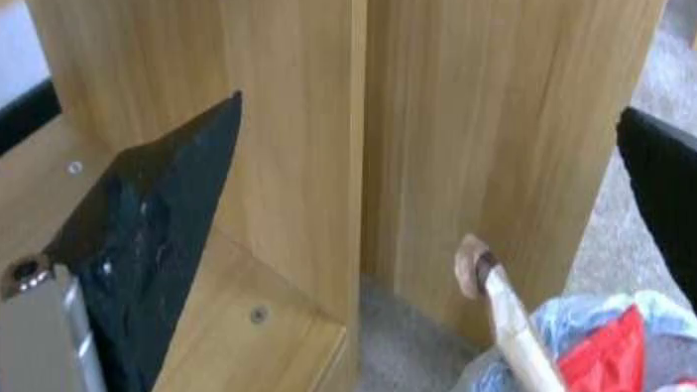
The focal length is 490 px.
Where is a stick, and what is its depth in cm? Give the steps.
Position in the image: (523, 345)
Edge pixels: (499, 351), (534, 333)
Span in the image = sqrt((534 - 499)^2 + (351 - 333)^2) = 39 px
Real span ≈ 1.7 cm
Depth = focal length * real span / span in the image = 490 * 1.7 / 39 = 21.4 cm
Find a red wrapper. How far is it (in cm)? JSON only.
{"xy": [612, 374], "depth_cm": 22.9}
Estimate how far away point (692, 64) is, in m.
0.906
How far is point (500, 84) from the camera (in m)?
0.357
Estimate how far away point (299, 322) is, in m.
0.415
